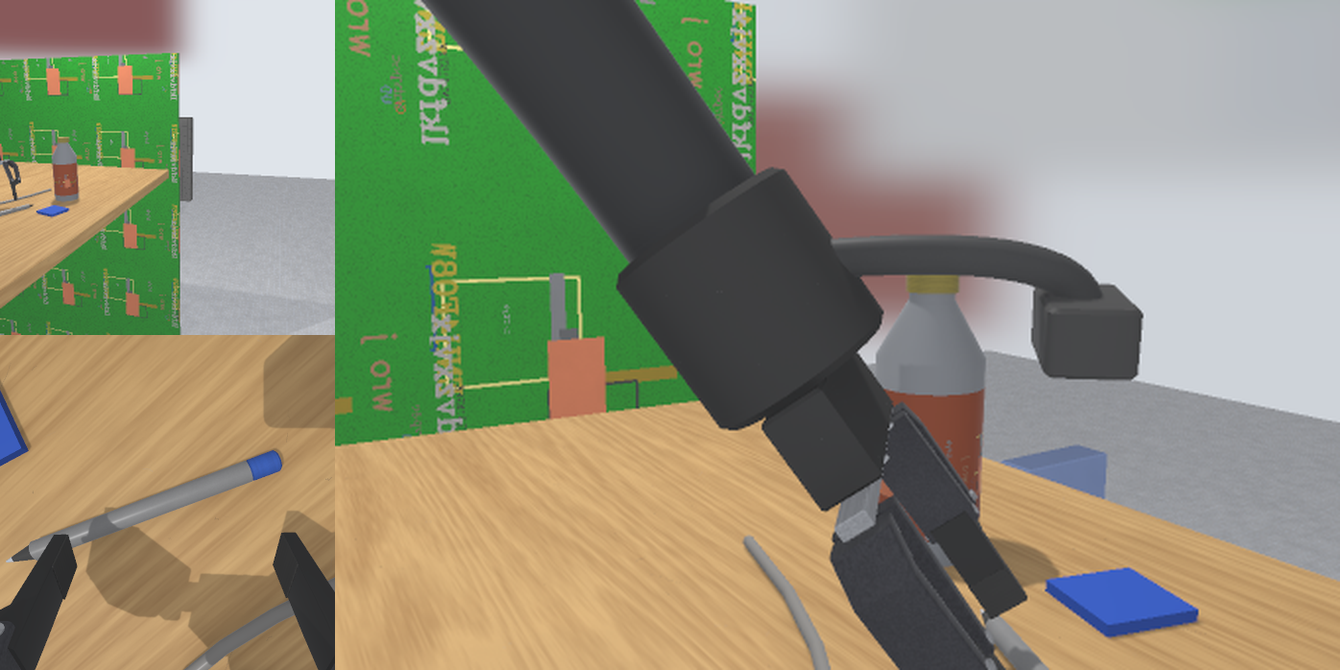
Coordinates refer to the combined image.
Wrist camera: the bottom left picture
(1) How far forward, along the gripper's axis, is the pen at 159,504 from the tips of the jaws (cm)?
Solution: 2.4 centimetres
